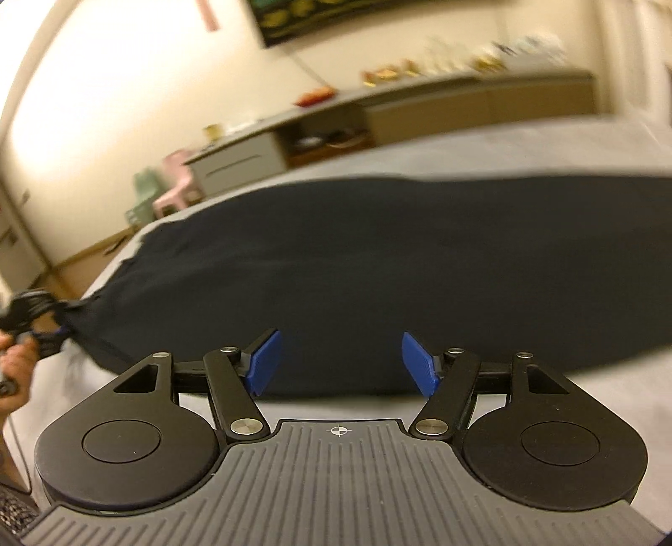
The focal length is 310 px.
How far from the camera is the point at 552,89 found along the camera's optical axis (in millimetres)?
1049

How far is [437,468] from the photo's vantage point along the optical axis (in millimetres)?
49

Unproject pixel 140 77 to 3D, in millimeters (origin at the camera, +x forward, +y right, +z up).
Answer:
(1647, -1513, 1426)

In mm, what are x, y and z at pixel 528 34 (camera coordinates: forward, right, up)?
(1135, 1014, 1292)

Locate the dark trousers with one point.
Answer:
(378, 269)

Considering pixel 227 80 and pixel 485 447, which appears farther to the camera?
pixel 227 80

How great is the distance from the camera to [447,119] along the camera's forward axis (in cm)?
127.1

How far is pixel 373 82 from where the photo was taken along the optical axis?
151.4cm

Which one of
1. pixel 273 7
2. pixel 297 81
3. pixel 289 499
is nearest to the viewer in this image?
pixel 289 499

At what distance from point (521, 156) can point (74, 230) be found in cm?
436.7

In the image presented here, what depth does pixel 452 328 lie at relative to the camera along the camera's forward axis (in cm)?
19.9

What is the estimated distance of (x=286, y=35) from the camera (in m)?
1.346

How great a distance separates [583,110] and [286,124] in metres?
1.547

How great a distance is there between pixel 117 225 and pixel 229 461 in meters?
3.531

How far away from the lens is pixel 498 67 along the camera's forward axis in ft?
4.091

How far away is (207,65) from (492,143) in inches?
76.92

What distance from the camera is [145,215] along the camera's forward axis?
221.5 cm

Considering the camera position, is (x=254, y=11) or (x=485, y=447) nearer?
(x=485, y=447)
